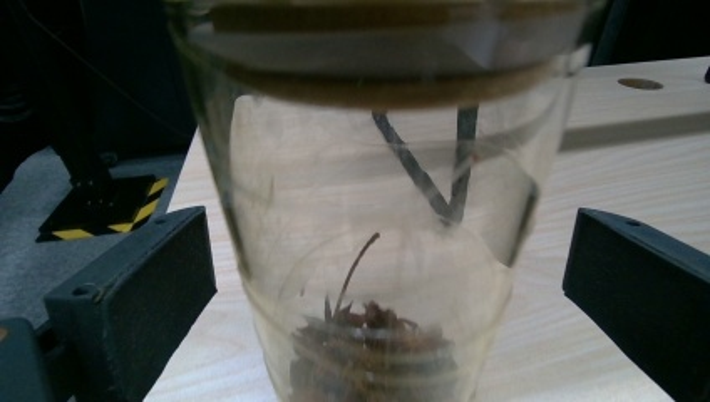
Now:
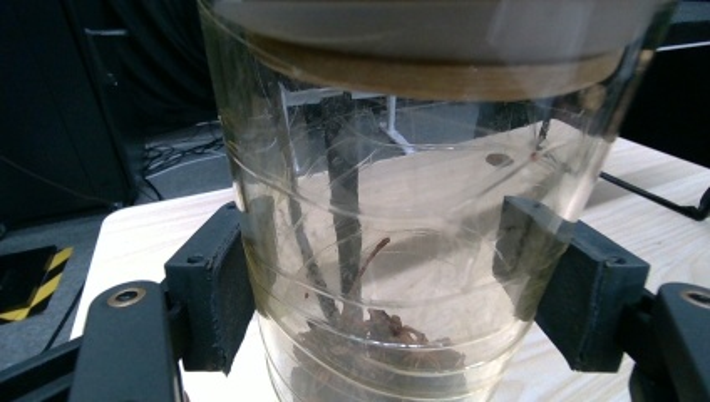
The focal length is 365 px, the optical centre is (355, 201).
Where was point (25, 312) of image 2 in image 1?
[130, 226]
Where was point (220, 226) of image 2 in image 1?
on the gripper
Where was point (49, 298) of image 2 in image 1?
[148, 218]
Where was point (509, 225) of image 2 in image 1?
moved
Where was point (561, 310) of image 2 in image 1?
on the gripper
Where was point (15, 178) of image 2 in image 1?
[127, 112]
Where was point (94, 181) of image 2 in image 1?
[189, 121]
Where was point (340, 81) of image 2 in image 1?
moved
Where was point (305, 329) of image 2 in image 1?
moved
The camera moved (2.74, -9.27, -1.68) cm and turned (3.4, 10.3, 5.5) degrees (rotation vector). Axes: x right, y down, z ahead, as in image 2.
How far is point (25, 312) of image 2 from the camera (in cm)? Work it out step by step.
Same point in image 1: (130, 226)
Lens distortion: small
With the camera's turn undone = (130, 226) rotated by (-3.4, -10.3, -5.5) degrees = (30, 281)
Shift in y = 281 - 312 = -31 px
Pixels from centre = 281 - 201 = 80 px
Depth = (focal length * move down - pixels from centre * move ahead) / shift = (365 * (-9.27) - 80 * (-1.68)) / (-31) = (-3383.55 - (-134.4)) / (-31) = -3249.15 / (-31) = 104.8 cm
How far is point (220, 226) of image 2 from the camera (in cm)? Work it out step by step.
Same point in image 1: it moves with the camera, so can't triangulate
Depth ≈ 8.7 cm
